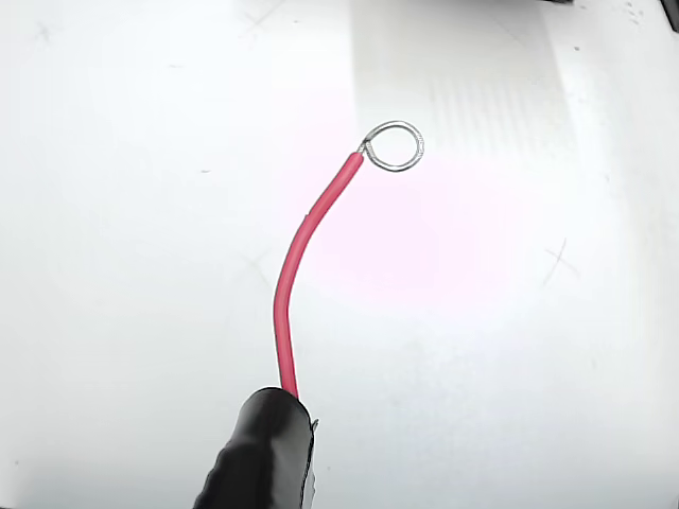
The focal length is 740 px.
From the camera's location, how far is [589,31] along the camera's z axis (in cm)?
30.6

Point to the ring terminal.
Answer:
(395,145)

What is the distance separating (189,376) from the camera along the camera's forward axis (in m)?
0.231

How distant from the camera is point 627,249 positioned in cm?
25.8

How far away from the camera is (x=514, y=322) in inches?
9.62

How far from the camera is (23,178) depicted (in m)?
0.261

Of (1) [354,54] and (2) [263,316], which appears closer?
(2) [263,316]

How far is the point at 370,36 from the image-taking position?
296 mm

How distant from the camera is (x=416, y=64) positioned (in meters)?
0.290

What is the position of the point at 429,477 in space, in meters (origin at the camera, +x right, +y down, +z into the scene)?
(0.022, 0.070, 0.221)

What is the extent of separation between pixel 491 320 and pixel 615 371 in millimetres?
49

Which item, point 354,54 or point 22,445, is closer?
point 22,445

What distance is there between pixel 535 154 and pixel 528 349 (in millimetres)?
79

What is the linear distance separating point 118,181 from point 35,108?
6.0cm

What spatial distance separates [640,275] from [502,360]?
65mm

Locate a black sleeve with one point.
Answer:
(261, 451)

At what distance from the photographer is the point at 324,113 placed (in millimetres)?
278

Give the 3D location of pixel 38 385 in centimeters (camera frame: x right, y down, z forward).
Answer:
(-11.1, 4.4, 22.6)

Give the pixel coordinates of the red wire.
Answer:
[293,259]
